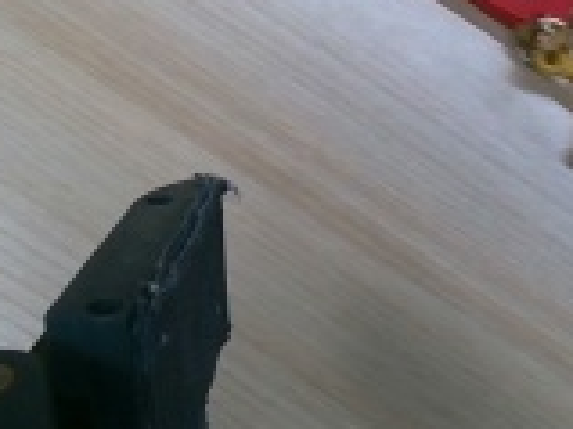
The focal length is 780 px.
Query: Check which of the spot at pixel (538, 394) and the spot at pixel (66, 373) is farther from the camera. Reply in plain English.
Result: The spot at pixel (538, 394) is further.
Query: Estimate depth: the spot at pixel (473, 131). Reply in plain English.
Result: I'd estimate 147 millimetres.
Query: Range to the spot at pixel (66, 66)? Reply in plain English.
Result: 149 millimetres.
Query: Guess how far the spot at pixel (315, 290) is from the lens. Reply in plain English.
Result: Somewhere near 143 millimetres.
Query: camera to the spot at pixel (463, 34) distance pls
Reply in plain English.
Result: About 150 millimetres from the camera.
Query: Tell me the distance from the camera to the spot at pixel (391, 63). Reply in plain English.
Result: 149 millimetres.
